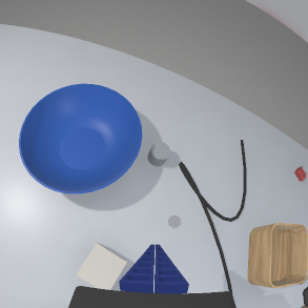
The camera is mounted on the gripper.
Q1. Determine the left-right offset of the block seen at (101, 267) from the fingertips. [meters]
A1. 0.077 meters left

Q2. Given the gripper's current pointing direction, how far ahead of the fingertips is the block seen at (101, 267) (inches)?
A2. ~2.6 inches

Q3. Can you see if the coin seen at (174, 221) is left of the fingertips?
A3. no

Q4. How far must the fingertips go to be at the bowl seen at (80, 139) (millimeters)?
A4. ~253 millimeters

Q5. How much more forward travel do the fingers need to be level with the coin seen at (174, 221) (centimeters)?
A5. ~15.5 centimeters

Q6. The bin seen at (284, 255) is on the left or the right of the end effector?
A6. right

